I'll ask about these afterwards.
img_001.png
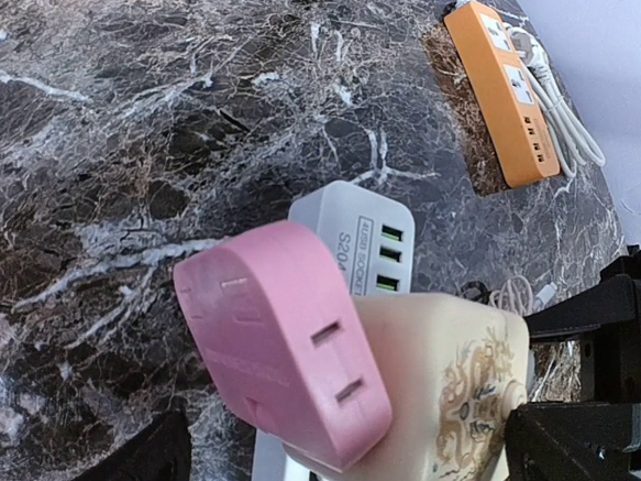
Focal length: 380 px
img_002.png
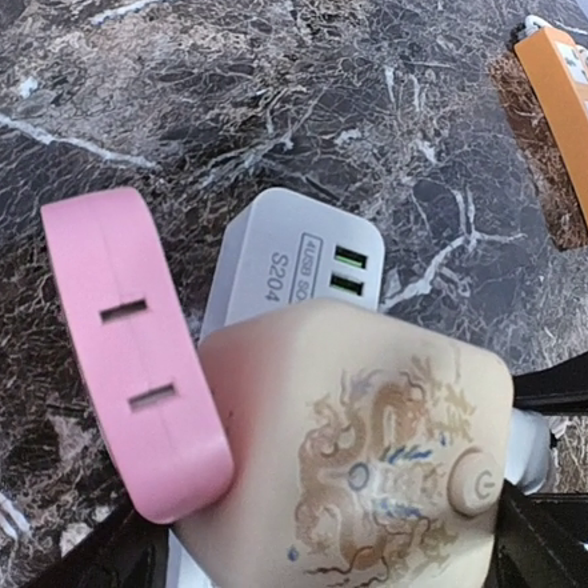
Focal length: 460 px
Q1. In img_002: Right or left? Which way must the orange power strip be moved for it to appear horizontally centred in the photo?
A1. left

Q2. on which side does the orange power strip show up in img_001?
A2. right

